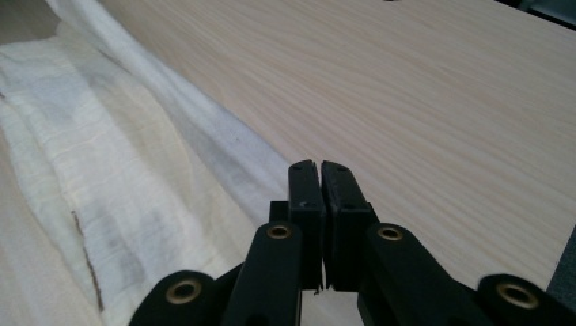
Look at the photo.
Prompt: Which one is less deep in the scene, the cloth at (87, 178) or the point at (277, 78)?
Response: The cloth at (87, 178)

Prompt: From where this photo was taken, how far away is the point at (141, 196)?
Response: 175mm

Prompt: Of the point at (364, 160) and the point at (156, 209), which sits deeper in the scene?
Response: The point at (364, 160)

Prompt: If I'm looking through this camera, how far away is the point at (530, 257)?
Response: 163mm

